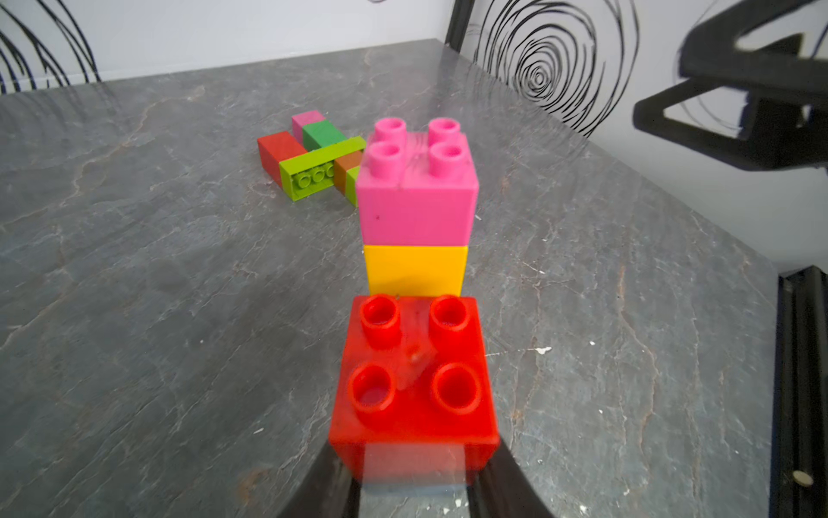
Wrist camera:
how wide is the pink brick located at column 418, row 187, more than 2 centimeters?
Yes.
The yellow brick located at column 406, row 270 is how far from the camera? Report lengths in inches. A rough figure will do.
3
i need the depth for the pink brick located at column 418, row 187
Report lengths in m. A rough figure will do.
0.07
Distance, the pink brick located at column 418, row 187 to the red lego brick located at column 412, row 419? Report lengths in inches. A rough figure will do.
2
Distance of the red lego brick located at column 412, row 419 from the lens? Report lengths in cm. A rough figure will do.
6
